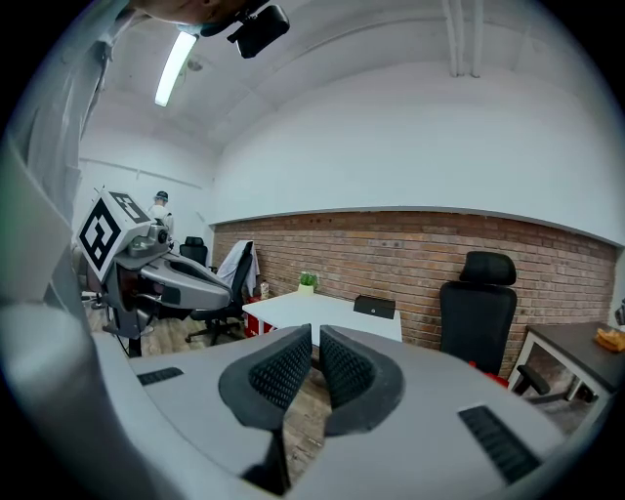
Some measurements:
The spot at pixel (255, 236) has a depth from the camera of 71 in.
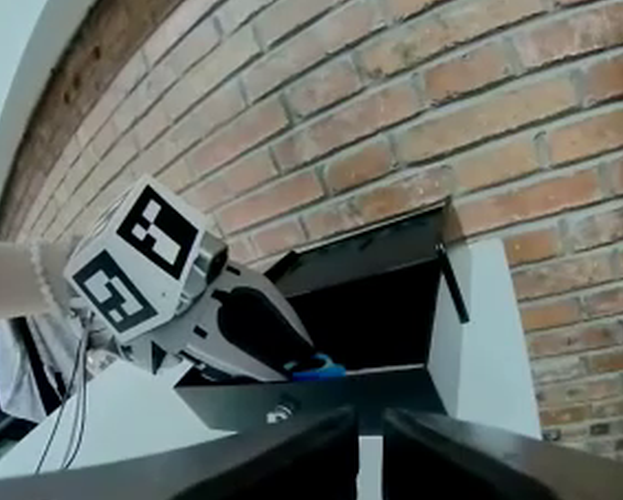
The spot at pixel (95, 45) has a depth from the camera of 25 in.
